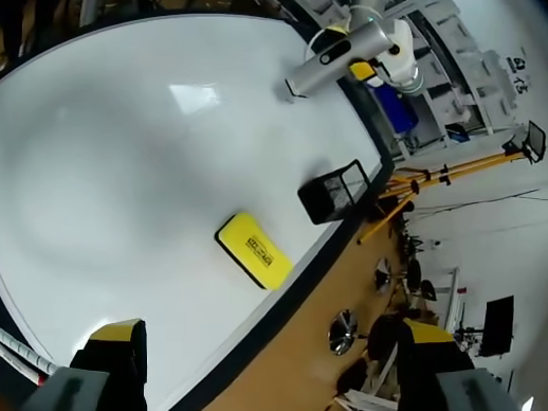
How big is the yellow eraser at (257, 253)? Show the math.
Real span ≈ 11.1 cm
Endpoints: (227, 221), (283, 281)
Span in the image = √((283 - 227)² + (281 - 221)²) = 82 px
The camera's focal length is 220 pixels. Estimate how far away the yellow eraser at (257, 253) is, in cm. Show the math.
Depth = focal length × real span / span in the image = 220 × 11.1 / 82 = 29.8 cm
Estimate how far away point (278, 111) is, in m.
0.391
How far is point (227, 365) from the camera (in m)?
0.262
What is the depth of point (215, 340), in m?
0.260
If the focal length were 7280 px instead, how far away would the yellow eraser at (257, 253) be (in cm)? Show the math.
Depth = focal length × real span / span in the image = 7280 × 11.1 / 82 = 985.5 cm
